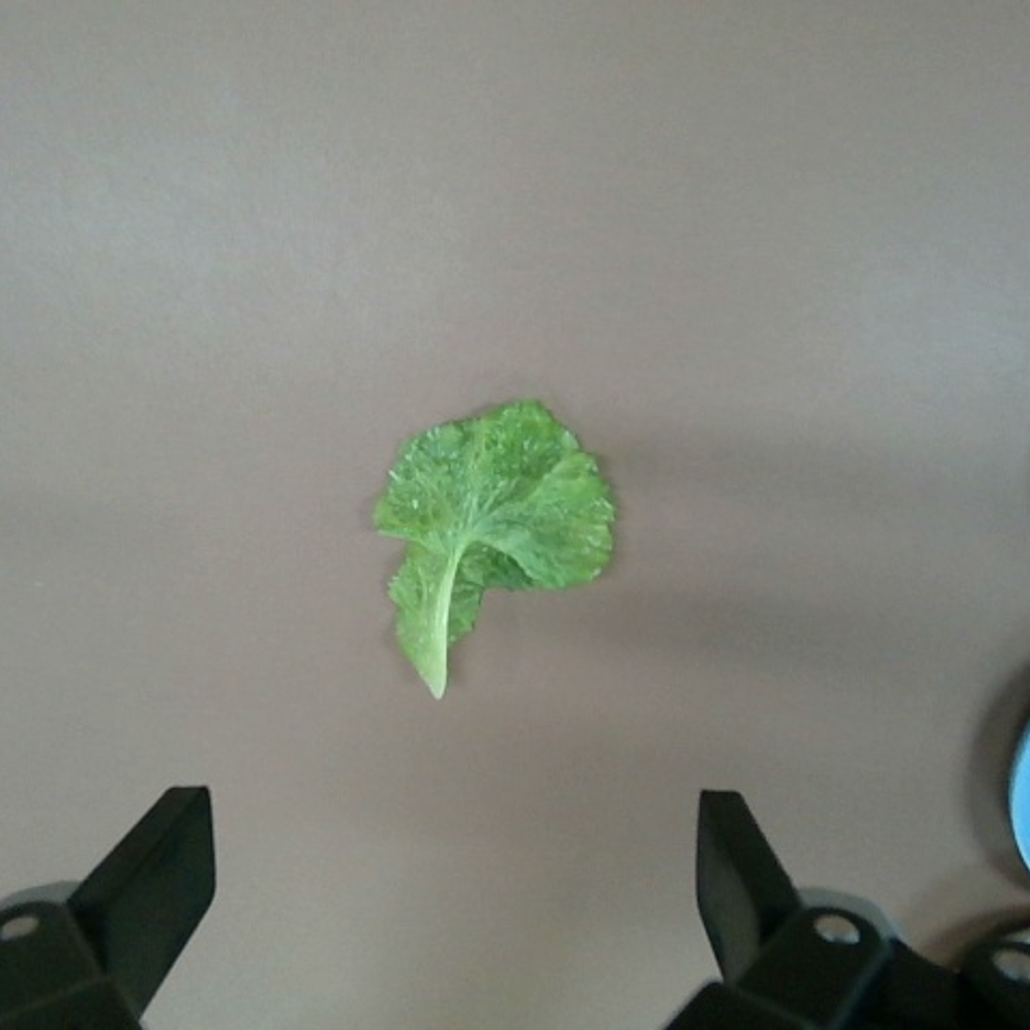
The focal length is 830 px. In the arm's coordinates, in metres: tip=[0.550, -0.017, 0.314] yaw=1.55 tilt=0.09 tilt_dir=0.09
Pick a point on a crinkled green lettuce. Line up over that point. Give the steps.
Crinkled green lettuce: at (496, 503)
Spot straight below the gripper: (482, 538)
Gap right in the picture ≈ 0.009 m
Gap up in the picture ≈ 0.018 m
Picture right, in the arm's axes = (cos(yaw), sin(yaw)) = (cos(1.55), sin(1.55)) = (0.021, 1.000)
Picture up, in the arm's axes = (-sin(yaw), cos(yaw)) = (-1.000, 0.021)
Move = gap right × picture right + gap up × picture up = 0.009 × (0.021, 1.000) + 0.018 × (-1.000, 0.021) = (-0.018, 0.009) m
Goal = tip + move = (0.550, -0.017) + (-0.018, 0.009) = (0.532, -0.008) m
Distance to move = √((-0.018)² + 0.009²) = 0.02012 m
Lined up to begin with (within 0.02 m)? 0.02012 ≥ 0.02, so no
